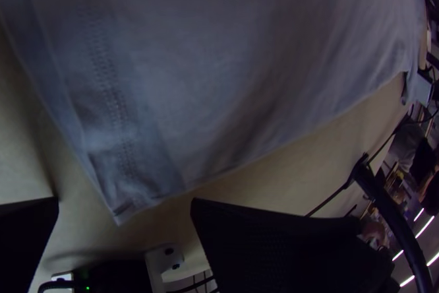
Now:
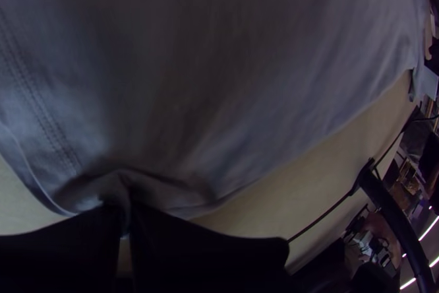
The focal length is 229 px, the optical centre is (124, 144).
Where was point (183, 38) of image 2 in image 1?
[231, 0]
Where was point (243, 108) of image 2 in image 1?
[272, 73]
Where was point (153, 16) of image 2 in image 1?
out of view
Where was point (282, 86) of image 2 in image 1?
[302, 60]
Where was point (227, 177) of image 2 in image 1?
[252, 141]
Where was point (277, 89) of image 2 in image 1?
[298, 62]
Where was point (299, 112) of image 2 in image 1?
[313, 88]
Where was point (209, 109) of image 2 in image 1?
[246, 68]
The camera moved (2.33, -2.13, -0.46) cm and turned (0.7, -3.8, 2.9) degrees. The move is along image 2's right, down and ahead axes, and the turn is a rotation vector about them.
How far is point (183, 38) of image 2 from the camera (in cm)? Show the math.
Same point in image 1: (231, 0)
Lens distortion: too large to triangulate
Depth by eye ≈ 7.2 cm
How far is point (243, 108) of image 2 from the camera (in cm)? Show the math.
Same point in image 1: (272, 73)
Lens distortion: too large to triangulate
Depth by eye ≈ 9.1 cm
